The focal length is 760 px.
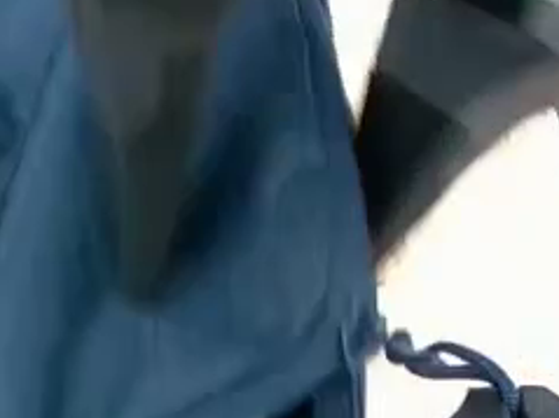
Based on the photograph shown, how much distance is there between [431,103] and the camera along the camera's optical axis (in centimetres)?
14.7

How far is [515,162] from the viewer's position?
34.9 centimetres

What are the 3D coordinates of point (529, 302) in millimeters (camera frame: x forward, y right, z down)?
(315, 108, 40)

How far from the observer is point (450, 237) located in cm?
32.2

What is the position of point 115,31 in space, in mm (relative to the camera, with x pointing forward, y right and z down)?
(111, -21, -23)

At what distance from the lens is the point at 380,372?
0.287 metres

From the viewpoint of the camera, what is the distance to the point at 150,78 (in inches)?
4.62

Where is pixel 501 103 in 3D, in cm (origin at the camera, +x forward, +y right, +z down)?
(13.6, 4.1, -1.9)

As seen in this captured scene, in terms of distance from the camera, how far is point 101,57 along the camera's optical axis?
0.375 ft

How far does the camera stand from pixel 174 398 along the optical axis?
0.136 m

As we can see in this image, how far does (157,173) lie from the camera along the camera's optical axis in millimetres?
130

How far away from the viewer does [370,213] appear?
15.3 centimetres
